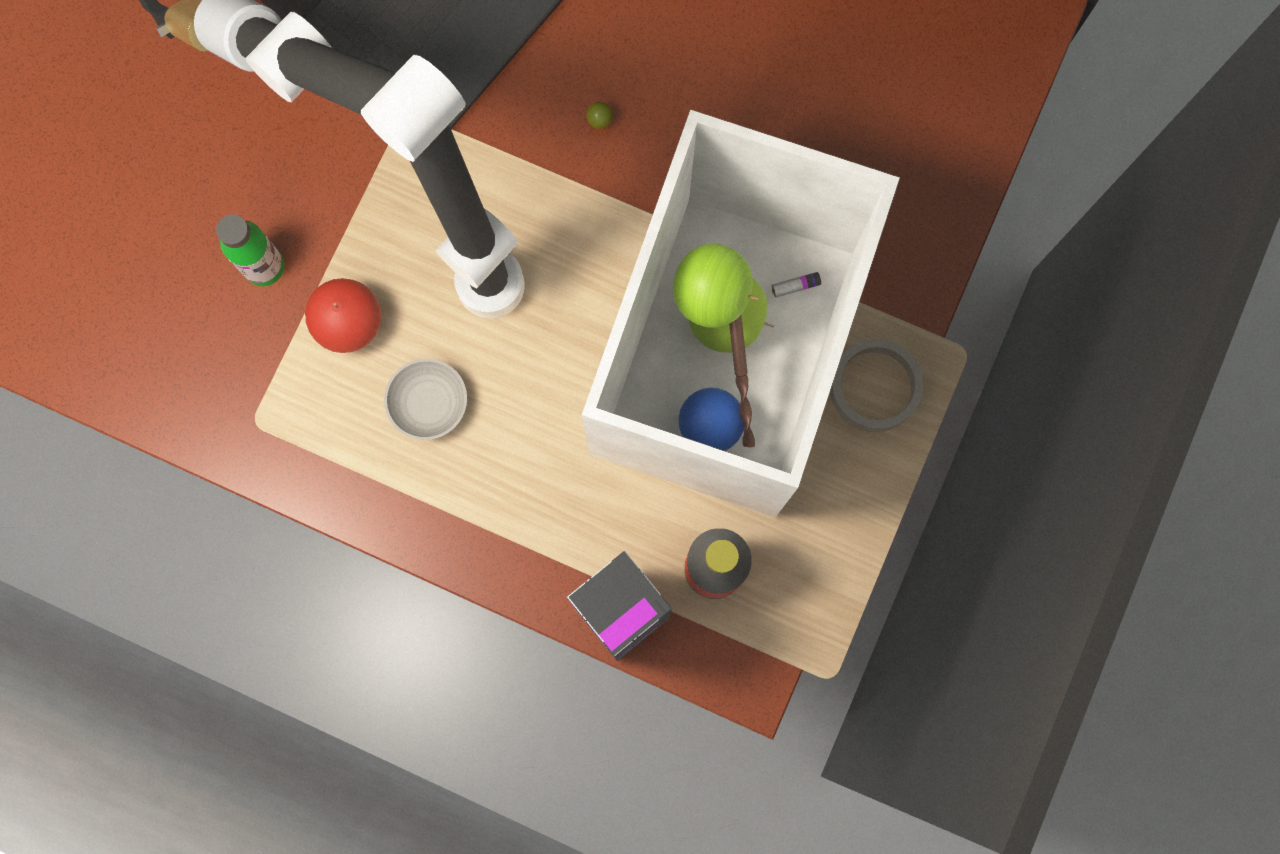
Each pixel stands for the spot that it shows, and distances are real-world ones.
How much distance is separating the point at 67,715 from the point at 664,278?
74.7 cm

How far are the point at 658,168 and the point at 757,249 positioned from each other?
0.138 m

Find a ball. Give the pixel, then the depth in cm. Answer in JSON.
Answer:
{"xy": [599, 115], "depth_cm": 158.1}

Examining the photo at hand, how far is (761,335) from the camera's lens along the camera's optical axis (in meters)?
1.561

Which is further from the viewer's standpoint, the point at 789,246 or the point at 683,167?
the point at 789,246

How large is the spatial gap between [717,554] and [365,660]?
1.146 metres

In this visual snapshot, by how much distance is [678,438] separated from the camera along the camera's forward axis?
1322 millimetres

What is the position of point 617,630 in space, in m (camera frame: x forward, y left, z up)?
(1.316, 0.020, -0.178)

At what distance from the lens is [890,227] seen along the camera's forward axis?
62.54 inches

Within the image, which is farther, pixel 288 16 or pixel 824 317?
pixel 824 317

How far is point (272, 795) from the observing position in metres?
1.583

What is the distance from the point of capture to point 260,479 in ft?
5.051

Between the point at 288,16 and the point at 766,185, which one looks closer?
the point at 288,16

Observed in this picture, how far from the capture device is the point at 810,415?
1.326 metres

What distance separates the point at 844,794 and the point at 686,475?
3.499 feet

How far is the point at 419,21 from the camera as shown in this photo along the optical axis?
1611 millimetres

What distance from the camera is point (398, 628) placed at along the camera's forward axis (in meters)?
2.390

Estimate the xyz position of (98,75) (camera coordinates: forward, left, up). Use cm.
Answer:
(161.7, 58.2, 37.8)
